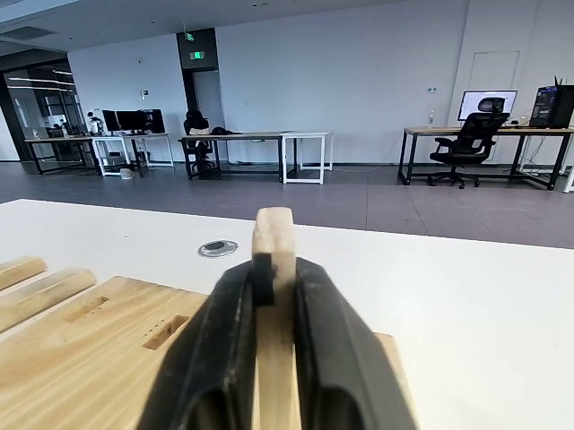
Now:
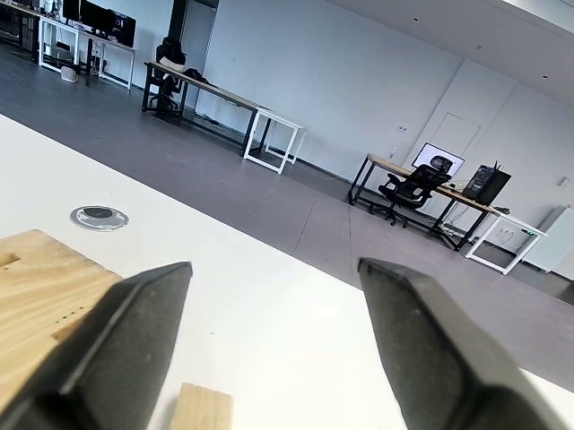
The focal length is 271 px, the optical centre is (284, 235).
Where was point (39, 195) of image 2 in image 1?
[166, 247]
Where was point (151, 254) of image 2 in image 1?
hidden
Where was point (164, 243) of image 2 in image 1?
hidden
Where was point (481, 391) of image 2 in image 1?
on the gripper
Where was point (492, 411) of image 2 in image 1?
on the gripper
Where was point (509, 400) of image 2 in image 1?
on the gripper
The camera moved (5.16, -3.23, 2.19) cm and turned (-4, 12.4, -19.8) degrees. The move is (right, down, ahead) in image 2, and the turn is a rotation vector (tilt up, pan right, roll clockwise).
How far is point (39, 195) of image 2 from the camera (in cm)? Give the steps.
Same point in image 1: (166, 247)
Lens distortion: small
With the camera's turn undone = (166, 247) rotated by (4, -12.4, 19.8) degrees = (95, 171)
Parallax in x = 95 − 39 = 56 px
Pixels from centre = 95 − 284 = -189 px
Depth = (focal length × move right − pixels from centre × move ahead) ÷ parallax = (271 × 5.16 − (-189) × 2.19) ÷ 56 = (1398.36 − (-413.91)) ÷ 56 = 1812.27 ÷ 56 = 32.4 cm
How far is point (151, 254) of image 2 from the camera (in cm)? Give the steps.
Same point in image 1: hidden, so can't triangulate
Estimated depth ≈ 30.6 cm
